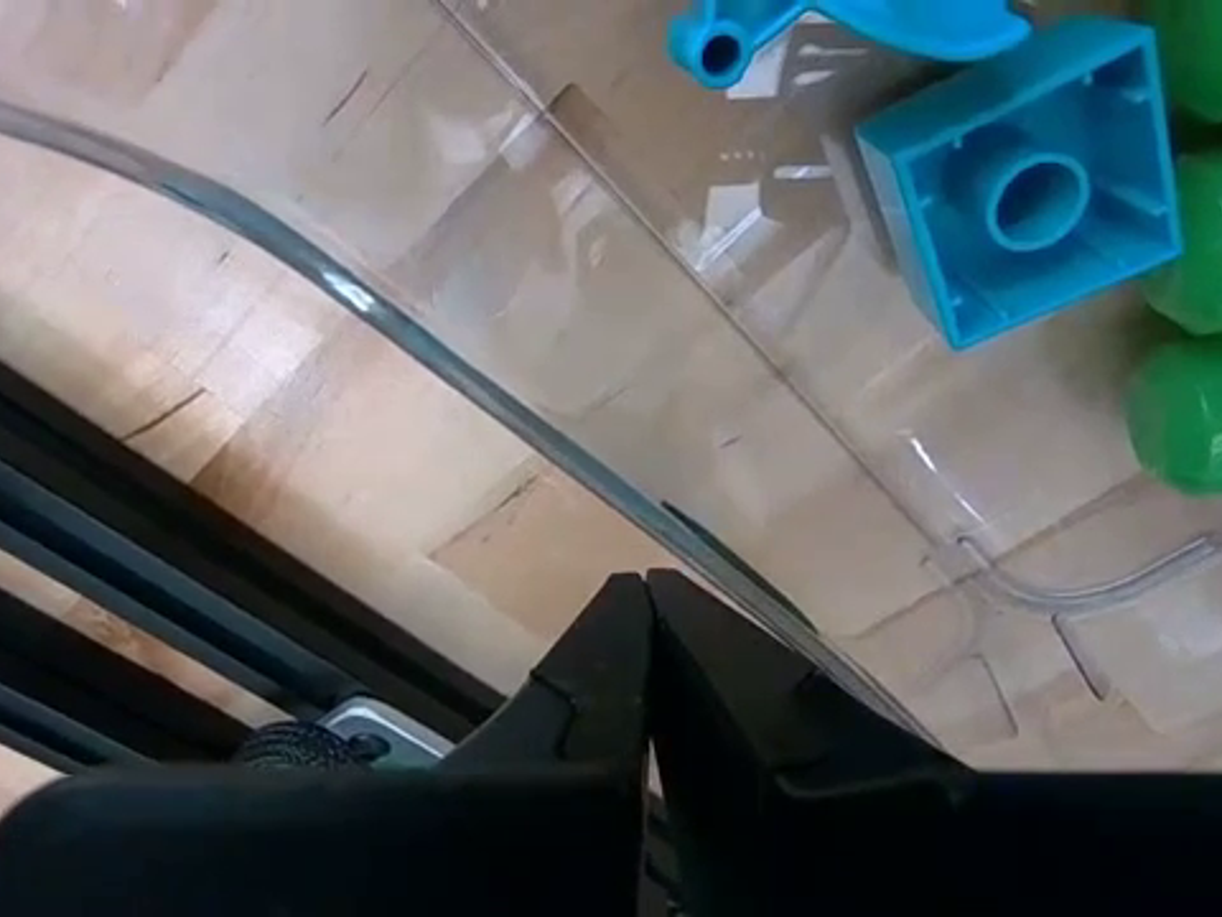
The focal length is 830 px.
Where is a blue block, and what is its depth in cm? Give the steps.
Position in the image: (1019, 169)
Opposite edges: (988, 62), (1089, 296)
Span in pixels = √((1089 − 988)² + (296 − 62)²) = 255 px
Real span ≈ 3.6 cm
Distance = focal length × real span ÷ span in pixels = 830 × 3.6 ÷ 255 = 11.7 cm
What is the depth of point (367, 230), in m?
0.134
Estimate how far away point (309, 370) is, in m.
0.148
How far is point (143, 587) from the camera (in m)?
0.171
